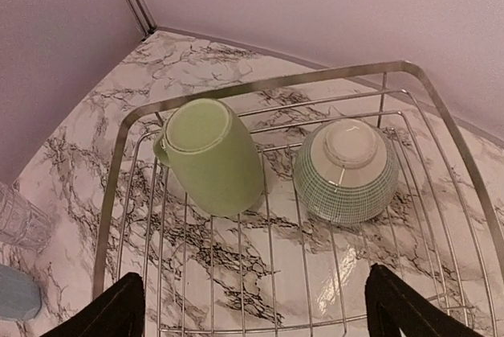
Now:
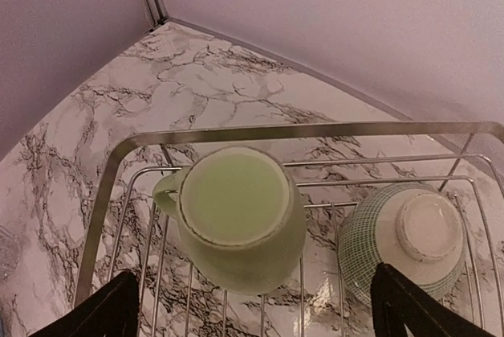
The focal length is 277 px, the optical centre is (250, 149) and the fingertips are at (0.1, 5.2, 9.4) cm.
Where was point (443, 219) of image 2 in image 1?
[360, 134]
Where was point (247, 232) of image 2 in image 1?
[204, 142]
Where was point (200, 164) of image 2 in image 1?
[177, 112]
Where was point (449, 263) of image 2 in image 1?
[374, 169]
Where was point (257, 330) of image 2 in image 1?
[240, 250]
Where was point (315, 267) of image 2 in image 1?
[282, 196]
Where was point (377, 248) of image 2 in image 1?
[313, 164]
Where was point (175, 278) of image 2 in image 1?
[176, 219]
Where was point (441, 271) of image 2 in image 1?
[368, 176]
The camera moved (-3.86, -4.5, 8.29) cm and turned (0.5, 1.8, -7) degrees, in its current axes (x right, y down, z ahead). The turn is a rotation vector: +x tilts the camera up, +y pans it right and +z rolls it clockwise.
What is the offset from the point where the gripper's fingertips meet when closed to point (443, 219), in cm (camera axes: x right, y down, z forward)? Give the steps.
In image 1: (360, 134)
Lens distortion: too large to triangulate
Depth by eye ≈ 15.1 cm
Right of the camera ≈ 13.0 cm
Down from the camera ≈ 4.7 cm
Offset = (right, down, depth) - fingertips = (13.0, 4.7, 15.1) - (0.1, 5.2, 9.4) = (12.9, -0.5, 5.7) cm
Between the fingers? no
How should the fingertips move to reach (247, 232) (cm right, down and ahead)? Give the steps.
In image 1: (204, 142)
Lens distortion: small
Without the rotation = (204, 142) rotated by (-0.5, -1.8, 7) degrees = (196, 138)
Parallax in y = 138 - 232 = -94 px
Pixels from centre = 138 - 149 = -11 px
Depth = (focal length · move down - pixels from centre · move ahead) / parallax = (277 · (-4.5) - (-11) · 8.29) / (-94) = (-1246.5 - (-91.19)) / (-94) = -1155.31 / (-94) = 12.3 cm
Right of the camera = (x - centre x) · depth / focal length = (247 - 250) · 12.3 / 277 = -0.1 cm
Down from the camera = (y - centre y) · depth / focal length = (232 - 149) · 12.3 / 277 = 3.7 cm
Offset = (right, down, depth) - fingertips = (-0.1, 3.7, 12.3) - (0.1, 5.2, 9.4) = (-0.2, -1.5, 2.9) cm
Between the fingers? no
